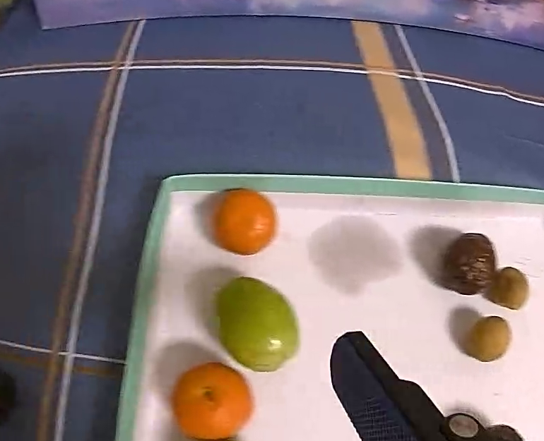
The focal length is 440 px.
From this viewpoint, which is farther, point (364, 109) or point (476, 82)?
point (476, 82)

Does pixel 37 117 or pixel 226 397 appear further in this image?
pixel 37 117

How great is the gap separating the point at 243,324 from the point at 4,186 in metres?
0.20

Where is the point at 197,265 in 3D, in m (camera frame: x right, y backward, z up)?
(-0.042, -0.246, -0.026)

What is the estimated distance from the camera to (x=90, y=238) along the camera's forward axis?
0.821 ft

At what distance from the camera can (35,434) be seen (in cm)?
19.2

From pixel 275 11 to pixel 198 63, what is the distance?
0.10 metres

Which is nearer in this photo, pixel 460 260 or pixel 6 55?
pixel 460 260

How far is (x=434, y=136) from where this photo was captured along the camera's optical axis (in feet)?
0.98

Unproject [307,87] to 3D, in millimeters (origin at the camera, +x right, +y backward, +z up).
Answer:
(30, -317, 99)

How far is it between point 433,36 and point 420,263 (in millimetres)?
236

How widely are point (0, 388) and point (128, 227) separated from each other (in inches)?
4.88

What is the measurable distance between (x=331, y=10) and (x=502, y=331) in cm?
29.5

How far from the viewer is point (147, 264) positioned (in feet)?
0.71

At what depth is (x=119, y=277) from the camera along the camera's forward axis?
24.1 centimetres

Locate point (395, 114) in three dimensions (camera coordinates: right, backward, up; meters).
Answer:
(0.094, -0.307, 0.076)

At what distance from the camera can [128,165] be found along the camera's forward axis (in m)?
0.28

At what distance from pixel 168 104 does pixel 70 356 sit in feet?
0.62

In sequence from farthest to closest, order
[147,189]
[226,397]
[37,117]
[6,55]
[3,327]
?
[6,55], [37,117], [147,189], [3,327], [226,397]

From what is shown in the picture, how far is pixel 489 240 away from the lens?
0.24m

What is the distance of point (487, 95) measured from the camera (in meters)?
0.33

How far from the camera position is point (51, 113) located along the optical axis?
0.29 m

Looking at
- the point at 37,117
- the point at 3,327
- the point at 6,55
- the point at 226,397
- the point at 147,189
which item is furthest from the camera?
the point at 6,55
